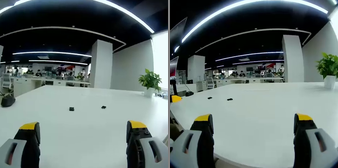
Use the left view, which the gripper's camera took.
Query: The big white table @ <81, 131> nearer to the lens than the spot at <94, 97>?
Result: Yes
Query: The spot at <117, 68> nearer to the lens than the spot at <22, 109>?
Result: No
Query: The spot at <102, 134> nearer to the lens than the spot at <99, 58>?
Result: Yes
Query: The spot at <38, 66> nearer to the lens than the spot at <126, 88>?
Result: No
Query: Please determine how far apart the spot at <117, 68> and the big white table @ <81, 131> are. Roughly is fine.
Result: approx 13 feet
